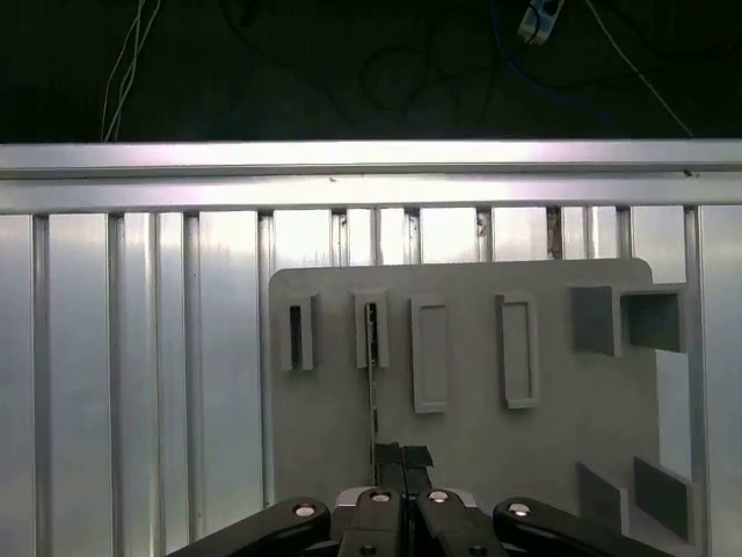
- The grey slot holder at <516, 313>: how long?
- 0.059 meters
